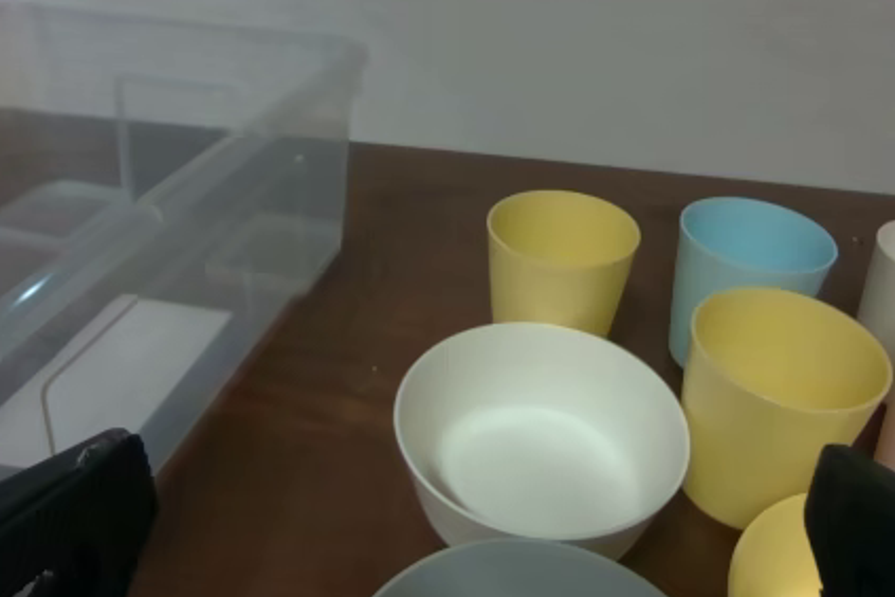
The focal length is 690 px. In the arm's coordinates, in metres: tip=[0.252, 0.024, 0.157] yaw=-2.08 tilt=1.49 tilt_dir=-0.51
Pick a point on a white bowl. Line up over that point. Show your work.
White bowl: at (540, 418)
Going straight down, the gripper lands: below the image
Offset right in the image ≈ 0.035 m
Offset up in the image ≈ 0.186 m
Image right, in the arm's axes = (cos(yaw), sin(yaw)) = (cos(-2.08), sin(-2.08)) = (-0.487, -0.873)
Image up, in the arm's axes = (-sin(yaw), cos(yaw)) = (0.873, -0.487)
Move = offset right × image right + offset up × image up = 0.035 × (-0.487, -0.873) + 0.186 × (0.873, -0.487) = (0.145, -0.121) m
Goal = tip + move = (0.252, 0.024) + (0.145, -0.121) = (0.397, -0.097) m
Distance to move = √(0.145² + (-0.121)²) = 0.189 m
Already lined up (within 0.02 m)? 0.189 ≥ 0.02, so no
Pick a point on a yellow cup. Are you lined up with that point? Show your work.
Yellow cup: at (563, 236)
Going straight down, the gripper lands: below the image
Offset right in the image ≈ 0.051 m
Offset up in the image ≈ 0.268 m
Image right, in the arm's axes = (cos(yaw), sin(yaw)) = (cos(-2.08), sin(-2.08)) = (-0.487, -0.873)
Image up, in the arm's axes = (-sin(yaw), cos(yaw)) = (0.873, -0.487)
Move = offset right × image right + offset up × image up = 0.051 × (-0.487, -0.873) + 0.268 × (0.873, -0.487) = (0.209, -0.175) m
Goal = tip + move = (0.252, 0.024) + (0.209, -0.175) = (0.461, -0.151) m
Distance to move = √(0.209² + (-0.175)²) = 0.273 m
Lined up (within 0.02 m)? 0.273 ≥ 0.02, so no
